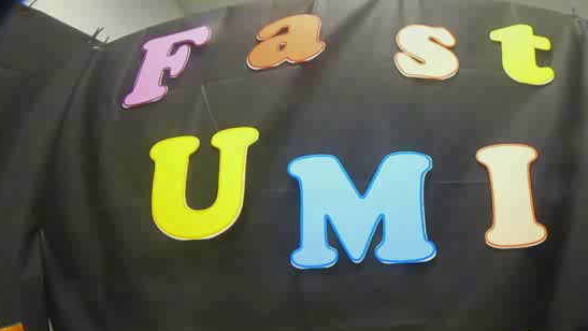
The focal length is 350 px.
Q1. Hey, which is nearer the camera, the surface at (571, 191) or the surface at (294, 44)?
A1. the surface at (571, 191)

Q2. What's the difference between how far the surface at (482, 54) is and how far the surface at (575, 294) is from the camera? Report lengths in m. No need to be exact.
A2. 0.28 m

Q3. What is the distance between the camera and the surface at (276, 212)? Report lengths in m. No need to be exact.
A3. 0.84 m

Q4. How far from the camera would you say the surface at (567, 285) is? Report lengths in m. No need to be exact.
A4. 0.60 m

Q5. is the surface at (133, 217) further away than 1.7 m from cam
(Y/N)
A5. N

